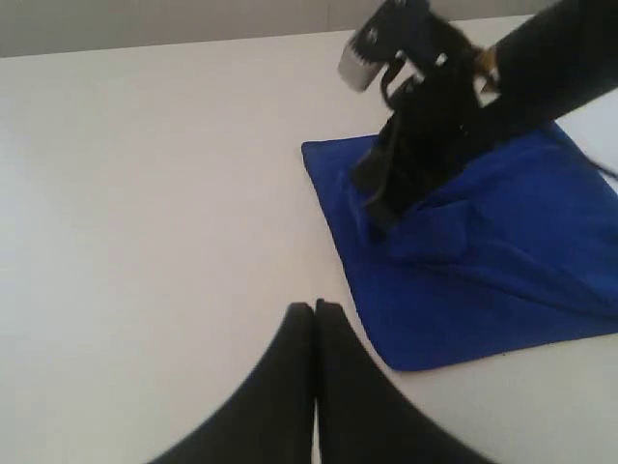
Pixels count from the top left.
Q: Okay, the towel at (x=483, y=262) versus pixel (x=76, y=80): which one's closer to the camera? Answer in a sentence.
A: In the comparison between the towel at (x=483, y=262) and pixel (x=76, y=80), the closer to the camera is the towel at (x=483, y=262).
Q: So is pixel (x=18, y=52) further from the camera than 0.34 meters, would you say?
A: yes
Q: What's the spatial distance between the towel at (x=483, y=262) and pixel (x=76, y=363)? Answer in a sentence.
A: The distance of the towel at (x=483, y=262) from pixel (x=76, y=363) is about 0.363 meters.
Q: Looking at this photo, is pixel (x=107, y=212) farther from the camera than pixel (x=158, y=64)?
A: no
